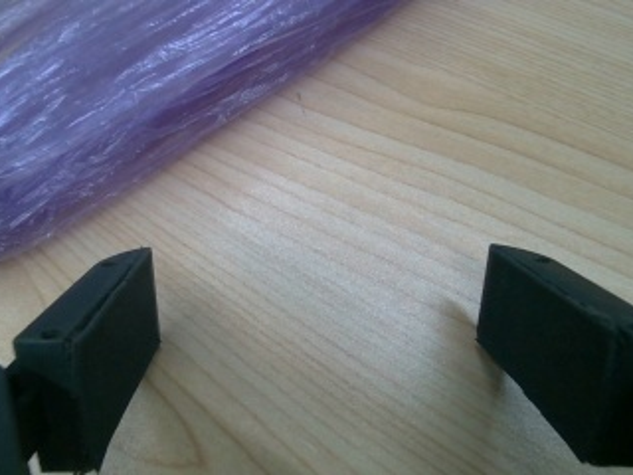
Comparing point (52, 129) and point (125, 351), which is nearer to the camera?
point (125, 351)

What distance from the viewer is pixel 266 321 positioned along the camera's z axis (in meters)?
0.104

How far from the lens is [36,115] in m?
0.117

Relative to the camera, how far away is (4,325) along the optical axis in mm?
98

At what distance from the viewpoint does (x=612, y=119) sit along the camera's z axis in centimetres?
14.5

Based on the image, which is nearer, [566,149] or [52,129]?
[52,129]

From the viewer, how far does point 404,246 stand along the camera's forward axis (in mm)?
117

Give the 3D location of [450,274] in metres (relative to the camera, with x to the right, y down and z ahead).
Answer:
(0.034, 0.009, 0.114)

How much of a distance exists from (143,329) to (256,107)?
0.087 meters

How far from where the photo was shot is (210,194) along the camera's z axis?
0.121m

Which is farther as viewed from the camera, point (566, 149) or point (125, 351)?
point (566, 149)

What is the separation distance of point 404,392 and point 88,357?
0.222 feet

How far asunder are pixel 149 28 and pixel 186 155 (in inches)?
1.76

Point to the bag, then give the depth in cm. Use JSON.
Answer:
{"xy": [60, 119], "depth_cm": 11.8}

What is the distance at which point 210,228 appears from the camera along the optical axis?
0.116 meters

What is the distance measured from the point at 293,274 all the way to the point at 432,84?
8.6cm

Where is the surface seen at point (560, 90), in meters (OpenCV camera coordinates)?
(0.082, -0.050, 0.151)

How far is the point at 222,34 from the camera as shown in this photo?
135mm
